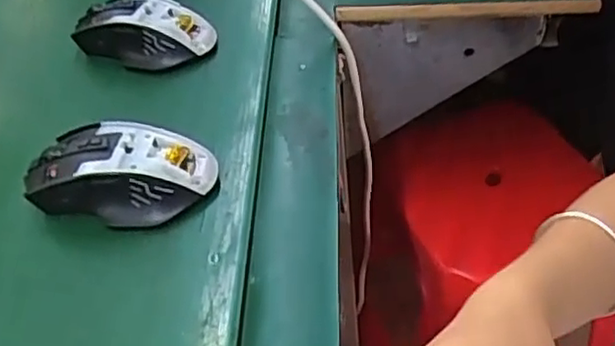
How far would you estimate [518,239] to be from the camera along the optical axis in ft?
2.66

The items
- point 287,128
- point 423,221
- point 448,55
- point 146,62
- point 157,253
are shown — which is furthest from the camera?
point 423,221

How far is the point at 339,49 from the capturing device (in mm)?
567

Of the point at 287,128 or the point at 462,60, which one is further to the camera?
the point at 462,60

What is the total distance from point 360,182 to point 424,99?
141 millimetres

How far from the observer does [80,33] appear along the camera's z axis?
22.33 inches

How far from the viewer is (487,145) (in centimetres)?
81.4

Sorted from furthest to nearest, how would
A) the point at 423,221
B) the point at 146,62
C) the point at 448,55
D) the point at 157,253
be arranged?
the point at 423,221 → the point at 448,55 → the point at 146,62 → the point at 157,253

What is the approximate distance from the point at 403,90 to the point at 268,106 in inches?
8.80

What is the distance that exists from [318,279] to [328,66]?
218 mm

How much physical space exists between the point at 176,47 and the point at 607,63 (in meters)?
0.49

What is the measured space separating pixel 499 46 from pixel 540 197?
282mm

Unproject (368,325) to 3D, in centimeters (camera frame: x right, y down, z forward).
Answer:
(9.7, 23.7, 104.7)

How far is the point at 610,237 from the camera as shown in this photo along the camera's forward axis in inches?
13.21

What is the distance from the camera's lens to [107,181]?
1.386 feet

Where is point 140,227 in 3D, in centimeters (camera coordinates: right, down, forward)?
(-10.2, 3.3, 43.1)

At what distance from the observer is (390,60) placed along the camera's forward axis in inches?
25.28

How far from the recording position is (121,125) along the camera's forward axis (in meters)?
0.45

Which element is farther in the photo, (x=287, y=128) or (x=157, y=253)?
(x=287, y=128)

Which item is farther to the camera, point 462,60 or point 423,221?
point 423,221

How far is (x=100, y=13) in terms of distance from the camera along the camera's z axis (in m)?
0.56

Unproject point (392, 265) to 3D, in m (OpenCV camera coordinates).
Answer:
(0.136, 0.146, 1.055)

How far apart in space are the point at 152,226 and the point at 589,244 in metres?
0.26
